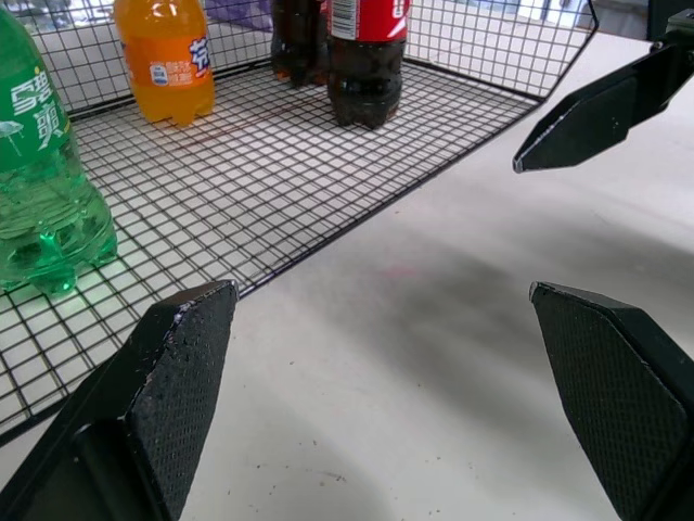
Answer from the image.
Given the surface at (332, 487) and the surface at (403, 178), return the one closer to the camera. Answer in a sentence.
It's the surface at (332, 487).
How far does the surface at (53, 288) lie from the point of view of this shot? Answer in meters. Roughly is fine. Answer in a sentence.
The depth is 0.20 meters.
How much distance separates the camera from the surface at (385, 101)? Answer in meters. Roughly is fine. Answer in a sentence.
Its depth is about 0.33 meters.
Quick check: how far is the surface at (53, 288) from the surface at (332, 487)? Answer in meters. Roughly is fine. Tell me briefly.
Best guess: 0.16 meters.
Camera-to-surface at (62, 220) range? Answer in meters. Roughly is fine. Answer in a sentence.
Its depth is about 0.19 meters.
